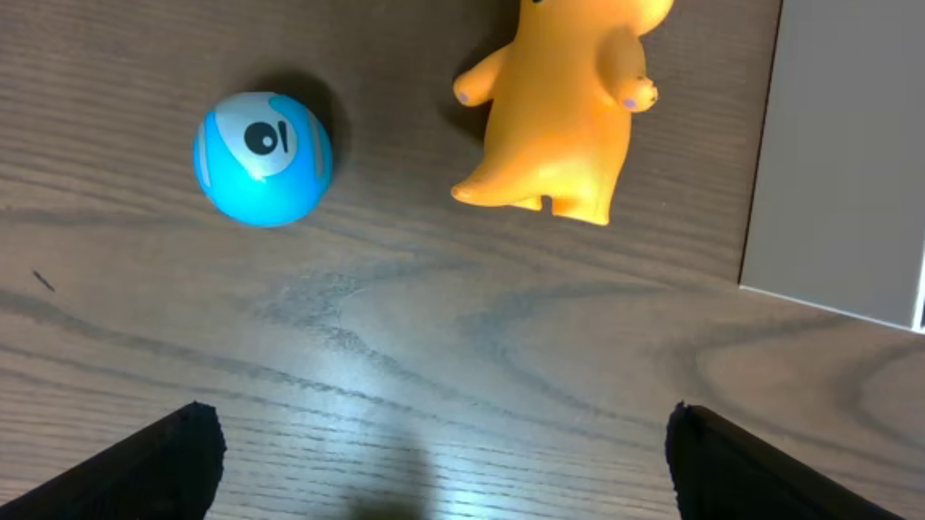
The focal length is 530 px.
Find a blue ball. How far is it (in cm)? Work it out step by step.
Position in the image: (262, 155)
Edge pixels: (194, 159), (331, 159)
Size in the image = 331 - 194 = 137 px
Real size ≈ 5.5 cm
Distance = focal length · real size / size in the image = 530 · 5.5 / 137 = 21.3 cm
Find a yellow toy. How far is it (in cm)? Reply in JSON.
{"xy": [567, 84], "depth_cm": 20.8}
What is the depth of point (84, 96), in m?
0.257
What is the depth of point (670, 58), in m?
0.270
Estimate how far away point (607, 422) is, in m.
0.285
